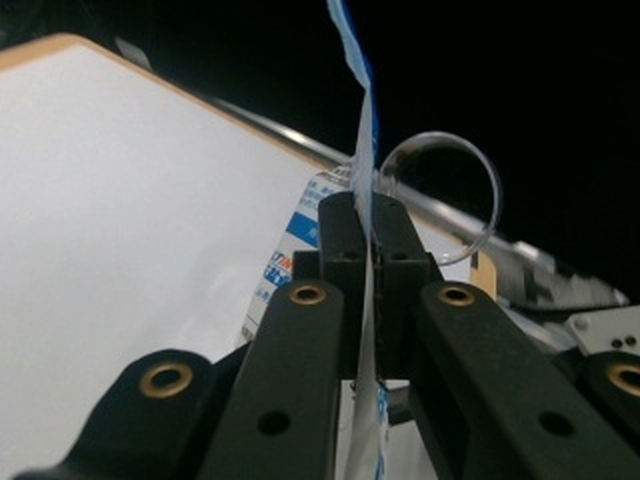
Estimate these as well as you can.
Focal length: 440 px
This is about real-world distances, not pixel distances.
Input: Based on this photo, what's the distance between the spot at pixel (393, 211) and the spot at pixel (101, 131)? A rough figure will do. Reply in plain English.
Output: 0.39 meters
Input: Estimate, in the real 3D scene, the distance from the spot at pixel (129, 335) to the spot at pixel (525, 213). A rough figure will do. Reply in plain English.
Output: 1.39 meters or so.
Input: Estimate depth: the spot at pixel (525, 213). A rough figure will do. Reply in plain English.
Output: Maybe 1.42 meters.
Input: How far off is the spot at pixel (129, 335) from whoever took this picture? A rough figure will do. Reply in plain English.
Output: 0.29 meters, roughly.
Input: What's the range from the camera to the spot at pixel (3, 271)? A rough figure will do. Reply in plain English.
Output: Roughly 0.29 meters from the viewpoint.
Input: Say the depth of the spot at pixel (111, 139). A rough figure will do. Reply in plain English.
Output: Looks like 0.41 meters.
